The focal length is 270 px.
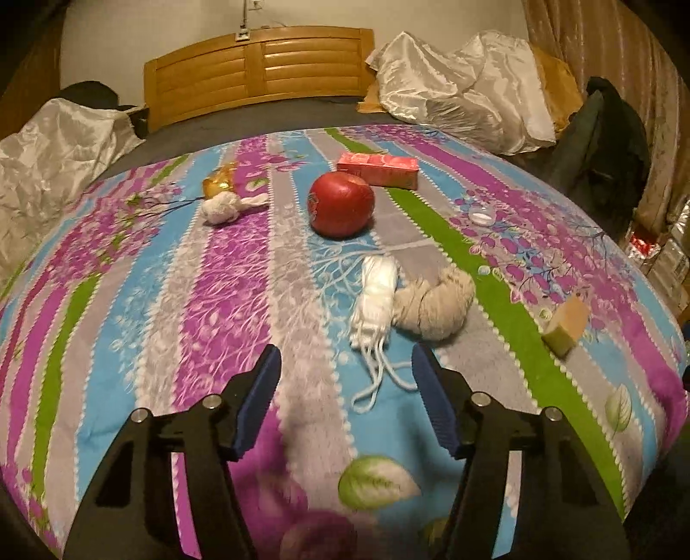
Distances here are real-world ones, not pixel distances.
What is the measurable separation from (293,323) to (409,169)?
0.307 meters

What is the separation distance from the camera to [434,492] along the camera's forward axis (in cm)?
10.9

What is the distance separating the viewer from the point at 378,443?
0.135m

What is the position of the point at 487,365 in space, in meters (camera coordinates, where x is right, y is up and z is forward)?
(0.103, -0.059, 0.171)

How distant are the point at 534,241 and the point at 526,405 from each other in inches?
9.32

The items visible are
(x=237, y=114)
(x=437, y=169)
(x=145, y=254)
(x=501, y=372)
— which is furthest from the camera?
(x=237, y=114)

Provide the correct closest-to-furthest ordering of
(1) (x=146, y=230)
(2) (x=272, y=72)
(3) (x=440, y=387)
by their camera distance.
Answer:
(3) (x=440, y=387), (1) (x=146, y=230), (2) (x=272, y=72)

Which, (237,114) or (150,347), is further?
(237,114)

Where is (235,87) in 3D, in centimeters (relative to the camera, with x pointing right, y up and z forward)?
(-67.0, 117.2, 113.8)

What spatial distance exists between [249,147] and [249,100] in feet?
3.438

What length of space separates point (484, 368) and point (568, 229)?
337 mm

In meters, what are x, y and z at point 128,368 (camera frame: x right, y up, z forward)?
(-0.178, -0.068, 0.151)

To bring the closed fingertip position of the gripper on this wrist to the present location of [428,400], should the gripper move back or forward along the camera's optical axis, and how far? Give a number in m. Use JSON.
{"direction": "back", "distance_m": 0.037}

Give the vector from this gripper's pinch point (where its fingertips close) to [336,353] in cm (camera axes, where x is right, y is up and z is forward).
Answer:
(-0.8, -1.2, 4.8)

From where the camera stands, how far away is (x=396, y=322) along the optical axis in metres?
0.190

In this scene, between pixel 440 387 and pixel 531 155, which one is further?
pixel 531 155

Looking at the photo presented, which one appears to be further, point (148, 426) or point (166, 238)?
point (166, 238)

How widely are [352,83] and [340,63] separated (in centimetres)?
16.2

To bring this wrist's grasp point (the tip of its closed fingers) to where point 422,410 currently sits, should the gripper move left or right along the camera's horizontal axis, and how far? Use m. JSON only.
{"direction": "right", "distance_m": 0.047}

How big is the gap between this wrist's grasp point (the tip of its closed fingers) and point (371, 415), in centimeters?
5.0

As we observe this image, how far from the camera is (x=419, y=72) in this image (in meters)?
0.960

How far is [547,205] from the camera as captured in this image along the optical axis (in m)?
0.372

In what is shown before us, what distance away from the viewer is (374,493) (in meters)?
0.111

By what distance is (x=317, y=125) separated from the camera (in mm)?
767

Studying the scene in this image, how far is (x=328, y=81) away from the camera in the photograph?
1265 millimetres

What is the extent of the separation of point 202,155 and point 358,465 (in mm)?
740

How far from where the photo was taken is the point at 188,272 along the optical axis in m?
0.235
